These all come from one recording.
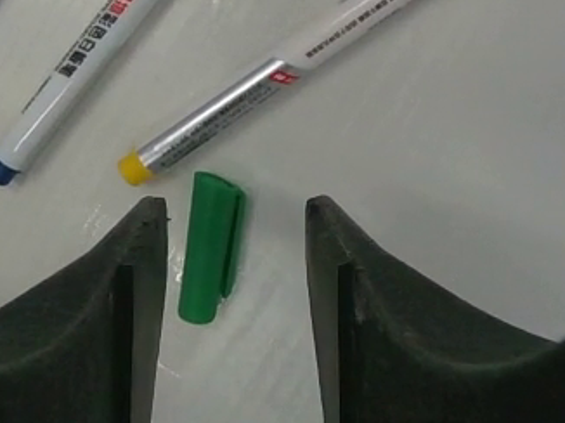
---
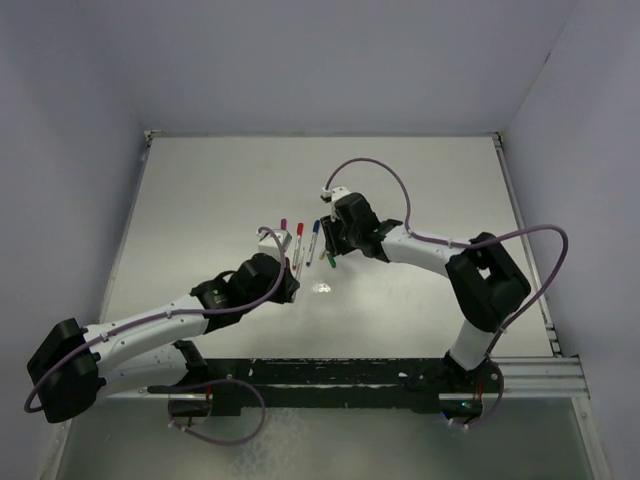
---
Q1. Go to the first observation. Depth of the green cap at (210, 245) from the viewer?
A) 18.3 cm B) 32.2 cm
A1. A

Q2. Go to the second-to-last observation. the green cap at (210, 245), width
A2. 1.5 cm

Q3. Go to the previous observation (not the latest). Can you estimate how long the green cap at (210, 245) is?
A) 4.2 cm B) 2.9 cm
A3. A

